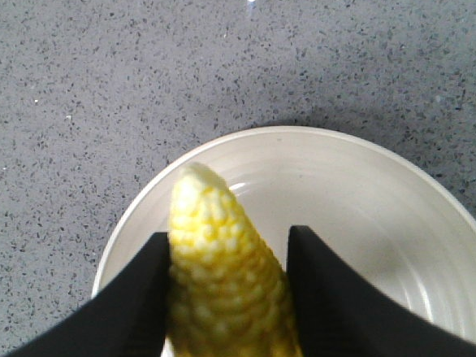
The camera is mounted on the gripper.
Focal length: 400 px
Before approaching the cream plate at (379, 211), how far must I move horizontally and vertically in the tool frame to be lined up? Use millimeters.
74 right and 26 down

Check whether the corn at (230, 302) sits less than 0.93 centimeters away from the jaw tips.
Nope

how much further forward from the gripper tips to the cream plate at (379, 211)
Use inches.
2.8

